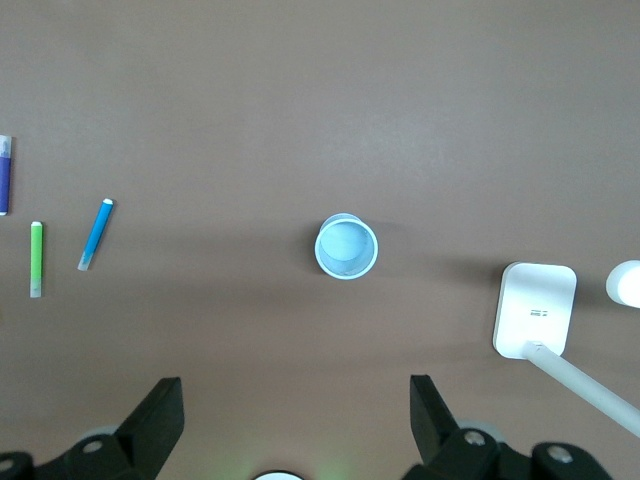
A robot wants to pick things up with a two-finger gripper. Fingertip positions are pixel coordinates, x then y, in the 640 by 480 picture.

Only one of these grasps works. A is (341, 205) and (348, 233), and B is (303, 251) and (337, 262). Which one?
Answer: A

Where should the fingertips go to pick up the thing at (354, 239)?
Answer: [[307, 268], [334, 245]]

